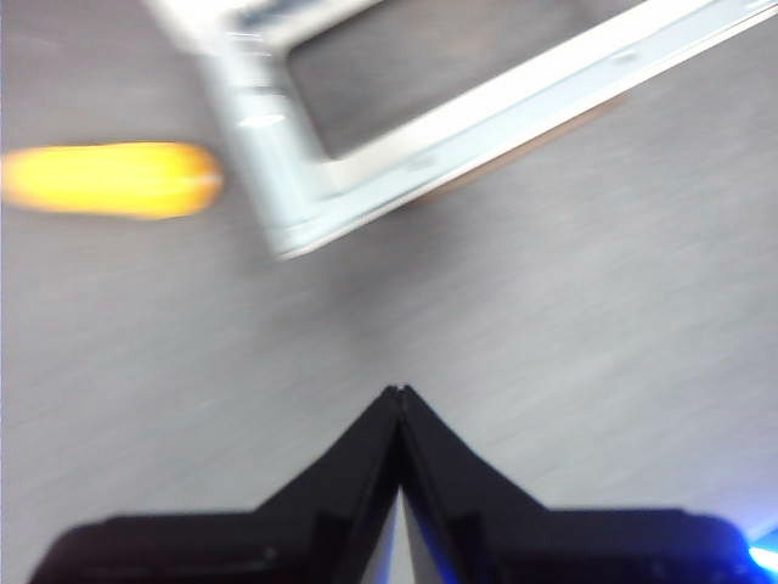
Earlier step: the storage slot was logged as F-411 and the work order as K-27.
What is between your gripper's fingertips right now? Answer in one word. Nothing
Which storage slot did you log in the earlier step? The storage slot was logged as F-411.
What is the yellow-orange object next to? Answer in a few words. The pale, rectangular frame-like object
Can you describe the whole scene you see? I see a blurry grey surface with a rounded, elongated yellow-orange object at the left and part of a pale, rectangular frame-like object at the top. My dark gripper fingers are at the bottom, and there is a bright blue glow in the lower right corner.
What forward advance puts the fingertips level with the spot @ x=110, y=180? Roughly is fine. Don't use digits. Twenty-three centimetres.
